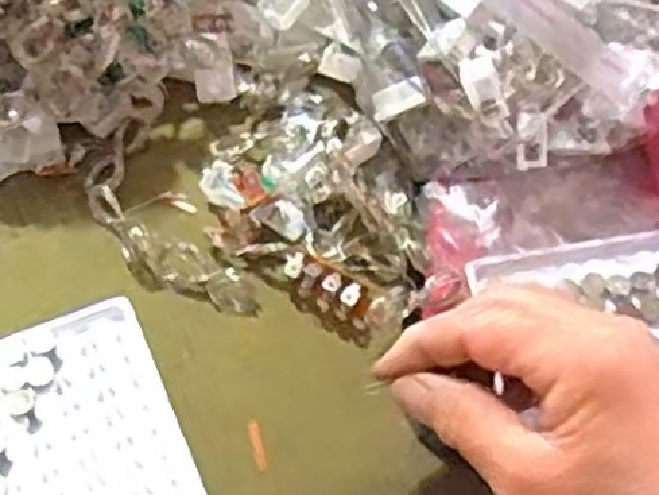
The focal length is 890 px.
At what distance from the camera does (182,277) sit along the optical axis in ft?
1.34

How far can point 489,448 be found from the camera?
0.30 meters

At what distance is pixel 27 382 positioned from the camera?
1.209 ft

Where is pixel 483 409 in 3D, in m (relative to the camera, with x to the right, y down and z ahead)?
(0.054, 0.057, 0.311)

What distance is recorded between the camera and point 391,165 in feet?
1.48

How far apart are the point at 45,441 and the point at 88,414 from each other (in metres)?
0.02

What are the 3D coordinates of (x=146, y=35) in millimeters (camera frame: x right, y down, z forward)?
(-91, -105, 444)

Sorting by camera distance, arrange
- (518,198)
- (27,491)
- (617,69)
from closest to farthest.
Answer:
(27,491) < (617,69) < (518,198)

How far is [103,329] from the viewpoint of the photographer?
1.265 feet

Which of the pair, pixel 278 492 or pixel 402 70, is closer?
pixel 278 492

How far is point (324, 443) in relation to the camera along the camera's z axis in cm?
38.8

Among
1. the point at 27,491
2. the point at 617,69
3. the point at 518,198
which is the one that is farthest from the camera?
the point at 518,198

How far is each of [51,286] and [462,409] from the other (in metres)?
0.21

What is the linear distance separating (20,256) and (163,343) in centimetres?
8.5

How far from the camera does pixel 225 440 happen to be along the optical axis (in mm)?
382

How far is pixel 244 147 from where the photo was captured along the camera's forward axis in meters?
0.45

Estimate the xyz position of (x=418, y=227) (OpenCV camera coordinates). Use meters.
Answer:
(0.042, -0.009, 0.428)

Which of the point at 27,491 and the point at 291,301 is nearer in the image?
the point at 27,491

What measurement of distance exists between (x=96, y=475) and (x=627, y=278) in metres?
0.25

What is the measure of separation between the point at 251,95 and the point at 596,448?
0.26 m

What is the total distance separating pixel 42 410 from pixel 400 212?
0.19 metres

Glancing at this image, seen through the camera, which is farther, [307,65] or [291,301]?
[307,65]

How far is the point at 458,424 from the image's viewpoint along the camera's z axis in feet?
1.03
